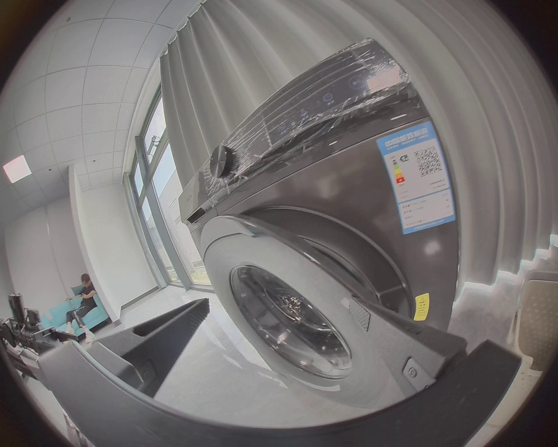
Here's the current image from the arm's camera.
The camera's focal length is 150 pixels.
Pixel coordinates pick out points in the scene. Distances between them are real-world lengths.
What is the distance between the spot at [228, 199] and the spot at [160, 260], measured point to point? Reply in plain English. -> From the spot at [228, 199] to the spot at [160, 260] it is 3.740 metres.
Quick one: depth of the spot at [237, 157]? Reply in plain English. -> The camera sees the spot at [237, 157] at a depth of 0.232 metres.
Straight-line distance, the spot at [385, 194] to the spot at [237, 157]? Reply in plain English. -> From the spot at [385, 194] to the spot at [237, 157] it is 0.219 metres.
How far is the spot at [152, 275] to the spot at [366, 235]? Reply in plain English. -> In the real scene, the spot at [152, 275] and the spot at [366, 235] are separated by 4.187 metres, point to point.
